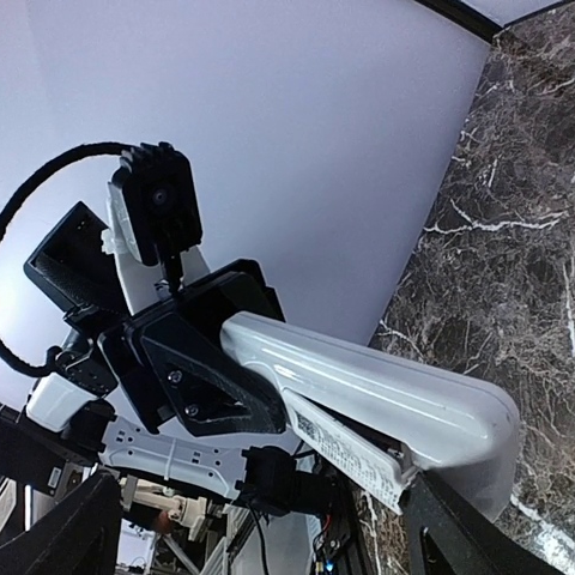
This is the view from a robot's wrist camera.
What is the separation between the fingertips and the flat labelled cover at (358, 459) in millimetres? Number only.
34
